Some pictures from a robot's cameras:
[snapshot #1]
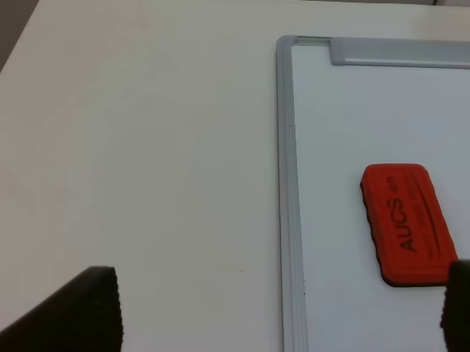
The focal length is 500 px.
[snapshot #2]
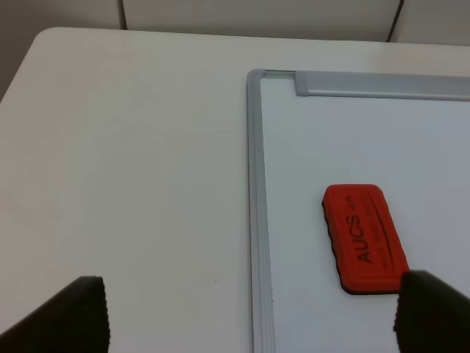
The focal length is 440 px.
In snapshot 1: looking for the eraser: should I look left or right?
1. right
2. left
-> 1
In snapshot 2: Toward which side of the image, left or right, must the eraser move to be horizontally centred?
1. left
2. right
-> 1
